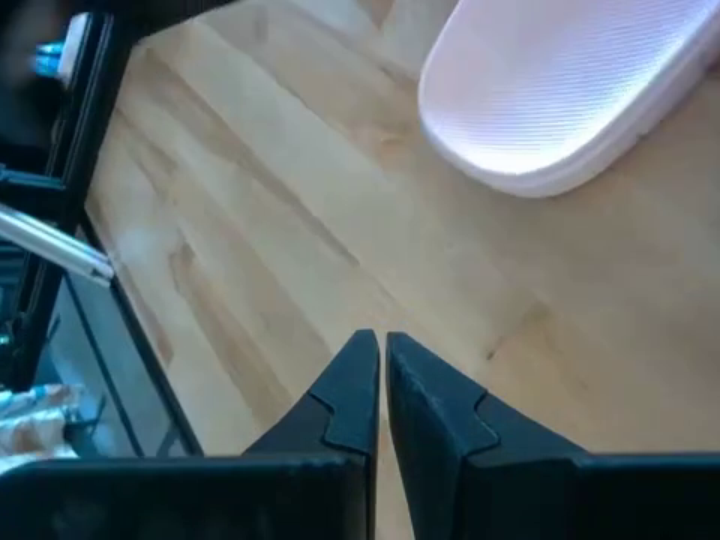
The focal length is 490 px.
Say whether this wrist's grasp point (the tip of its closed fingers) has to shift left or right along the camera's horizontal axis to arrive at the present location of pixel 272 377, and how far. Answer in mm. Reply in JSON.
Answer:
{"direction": "left", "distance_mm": 59}

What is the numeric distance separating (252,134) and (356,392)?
266mm

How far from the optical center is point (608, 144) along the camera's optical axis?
15.5 cm

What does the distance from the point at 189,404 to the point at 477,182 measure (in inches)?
10.18

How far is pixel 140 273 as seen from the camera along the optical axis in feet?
1.33

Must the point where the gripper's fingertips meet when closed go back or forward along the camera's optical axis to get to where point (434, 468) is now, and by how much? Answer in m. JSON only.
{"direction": "back", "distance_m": 0.036}

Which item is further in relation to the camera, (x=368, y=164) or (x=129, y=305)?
(x=129, y=305)

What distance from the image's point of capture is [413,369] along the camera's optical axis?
8.4 centimetres

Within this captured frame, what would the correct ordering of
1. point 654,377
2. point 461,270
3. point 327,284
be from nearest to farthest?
point 654,377 < point 461,270 < point 327,284

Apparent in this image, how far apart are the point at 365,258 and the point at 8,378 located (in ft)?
1.75

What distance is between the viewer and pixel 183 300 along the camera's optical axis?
0.36 metres

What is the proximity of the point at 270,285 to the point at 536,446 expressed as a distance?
0.24m

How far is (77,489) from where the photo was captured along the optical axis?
0.03 m

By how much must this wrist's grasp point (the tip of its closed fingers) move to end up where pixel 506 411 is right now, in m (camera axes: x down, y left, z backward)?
(0.001, -0.013, 0.040)

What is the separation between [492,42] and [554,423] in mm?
141

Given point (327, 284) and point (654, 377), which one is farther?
point (327, 284)

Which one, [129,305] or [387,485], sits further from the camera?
[129,305]

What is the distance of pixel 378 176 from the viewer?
0.784 feet

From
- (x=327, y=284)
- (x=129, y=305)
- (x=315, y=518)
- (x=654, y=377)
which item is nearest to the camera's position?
(x=315, y=518)

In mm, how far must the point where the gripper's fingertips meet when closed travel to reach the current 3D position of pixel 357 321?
135

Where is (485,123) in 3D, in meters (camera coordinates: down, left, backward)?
(-0.053, -0.045, -0.178)

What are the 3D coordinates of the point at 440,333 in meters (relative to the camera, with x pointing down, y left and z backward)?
(0.028, -0.035, -0.213)

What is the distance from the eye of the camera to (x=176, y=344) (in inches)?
14.28

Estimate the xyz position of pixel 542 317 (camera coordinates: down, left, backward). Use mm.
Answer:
(18, -68, -184)

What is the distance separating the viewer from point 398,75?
23.3 cm

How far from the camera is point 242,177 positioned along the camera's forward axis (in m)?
0.31

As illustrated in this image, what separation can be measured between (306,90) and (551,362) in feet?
0.64
